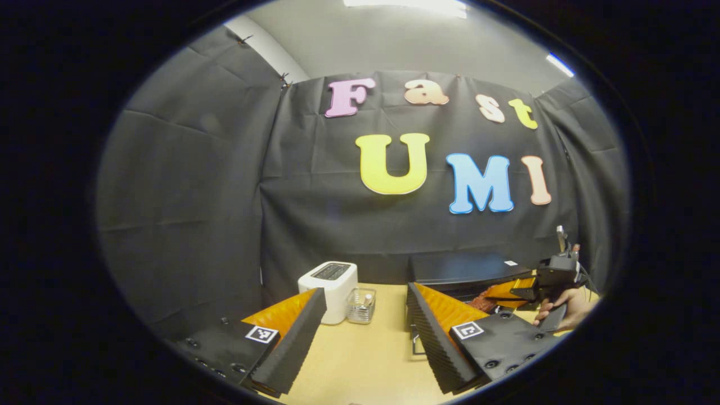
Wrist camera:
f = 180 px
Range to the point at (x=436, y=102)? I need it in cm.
About 81.4 cm.

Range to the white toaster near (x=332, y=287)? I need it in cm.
About 43.5 cm.

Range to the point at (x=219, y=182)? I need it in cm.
About 57.2 cm.

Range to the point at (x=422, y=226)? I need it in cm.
About 75.5 cm.

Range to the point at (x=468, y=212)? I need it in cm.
About 72.1 cm.

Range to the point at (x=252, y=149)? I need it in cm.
About 74.0 cm.

